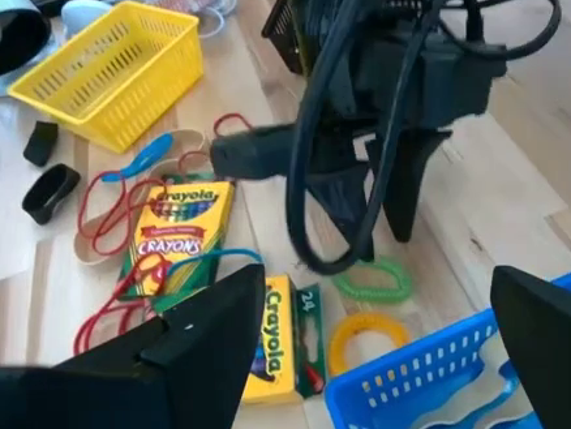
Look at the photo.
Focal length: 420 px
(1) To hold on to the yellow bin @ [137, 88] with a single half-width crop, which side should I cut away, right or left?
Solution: Right
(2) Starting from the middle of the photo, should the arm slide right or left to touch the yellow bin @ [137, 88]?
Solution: Left
